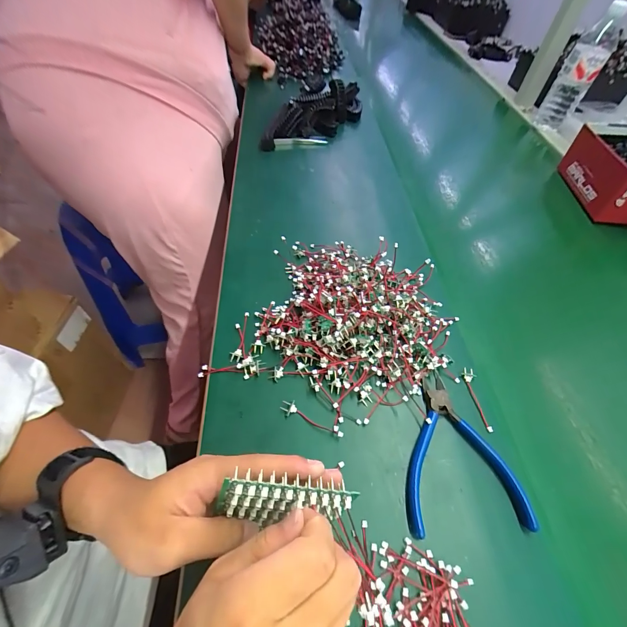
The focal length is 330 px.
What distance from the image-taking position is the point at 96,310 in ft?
2.929

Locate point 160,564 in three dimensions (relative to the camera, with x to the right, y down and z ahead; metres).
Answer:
(-0.089, 0.146, 0.189)

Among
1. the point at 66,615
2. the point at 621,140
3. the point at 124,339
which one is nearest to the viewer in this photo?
the point at 66,615

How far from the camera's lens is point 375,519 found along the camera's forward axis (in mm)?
274

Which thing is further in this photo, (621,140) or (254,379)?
(621,140)

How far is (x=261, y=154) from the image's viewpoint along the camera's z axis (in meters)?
0.640

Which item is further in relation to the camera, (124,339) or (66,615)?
(124,339)

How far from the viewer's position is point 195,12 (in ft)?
1.852

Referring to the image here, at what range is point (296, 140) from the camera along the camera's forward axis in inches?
25.46

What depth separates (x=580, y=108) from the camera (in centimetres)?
88.2

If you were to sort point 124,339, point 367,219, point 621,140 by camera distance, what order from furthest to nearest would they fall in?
point 124,339 → point 621,140 → point 367,219

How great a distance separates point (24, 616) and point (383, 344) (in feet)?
1.350

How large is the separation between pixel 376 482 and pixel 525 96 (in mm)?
1107

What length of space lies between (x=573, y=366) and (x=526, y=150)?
0.593 meters

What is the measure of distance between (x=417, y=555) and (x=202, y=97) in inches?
31.50

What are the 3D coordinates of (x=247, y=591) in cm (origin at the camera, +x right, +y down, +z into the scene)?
(-2.9, 12.5, 14.6)

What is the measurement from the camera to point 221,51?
2.132 ft

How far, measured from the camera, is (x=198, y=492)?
0.682 ft

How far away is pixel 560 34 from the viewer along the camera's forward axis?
0.812 meters

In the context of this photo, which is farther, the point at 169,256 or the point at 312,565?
the point at 169,256

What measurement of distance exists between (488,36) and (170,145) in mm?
1563

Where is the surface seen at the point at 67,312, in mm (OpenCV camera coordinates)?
(-586, -2, 776)

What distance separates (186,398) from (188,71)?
2.347ft
